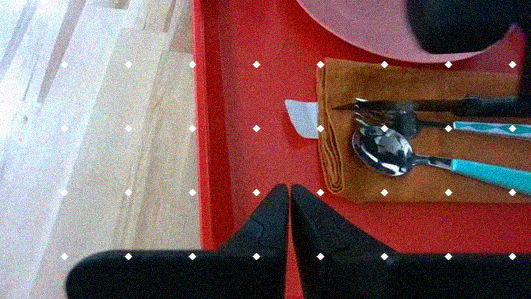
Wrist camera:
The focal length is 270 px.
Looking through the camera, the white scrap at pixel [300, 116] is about 0.24 m away.
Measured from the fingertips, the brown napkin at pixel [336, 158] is 0.11 m away.
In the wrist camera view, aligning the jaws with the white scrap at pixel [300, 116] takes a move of 0.02 m to the right and 0.00 m up.
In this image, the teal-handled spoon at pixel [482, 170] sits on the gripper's right.
